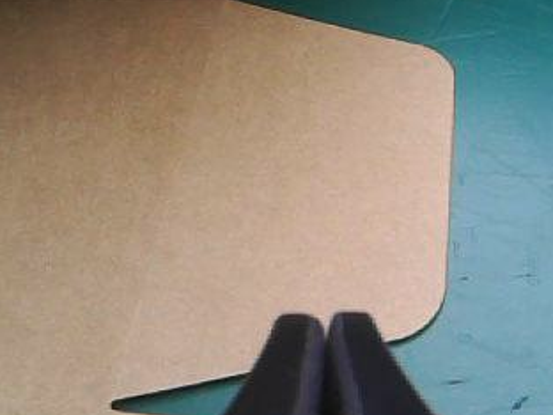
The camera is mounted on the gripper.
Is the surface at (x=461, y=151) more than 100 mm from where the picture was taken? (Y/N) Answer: Y
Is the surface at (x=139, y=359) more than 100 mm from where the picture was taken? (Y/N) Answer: Y
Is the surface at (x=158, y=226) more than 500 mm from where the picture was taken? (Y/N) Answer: N
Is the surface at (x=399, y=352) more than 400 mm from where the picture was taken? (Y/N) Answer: N
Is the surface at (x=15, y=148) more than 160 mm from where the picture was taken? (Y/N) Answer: Y
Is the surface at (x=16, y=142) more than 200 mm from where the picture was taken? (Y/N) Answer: Y
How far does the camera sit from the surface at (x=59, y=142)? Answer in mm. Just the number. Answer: 329
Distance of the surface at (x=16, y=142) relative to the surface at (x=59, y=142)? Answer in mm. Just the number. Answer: 16
